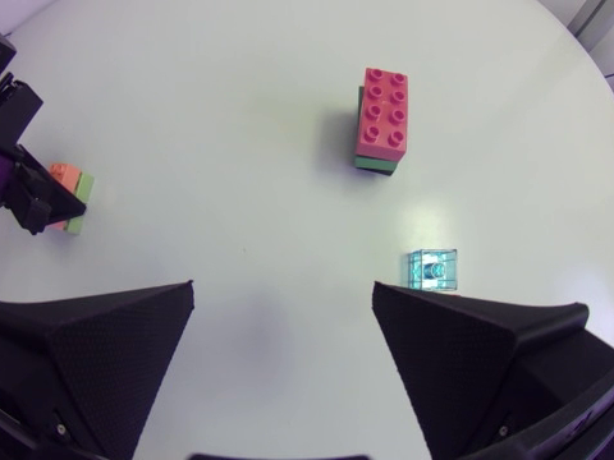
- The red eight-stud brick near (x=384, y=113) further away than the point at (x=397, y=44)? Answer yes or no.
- no
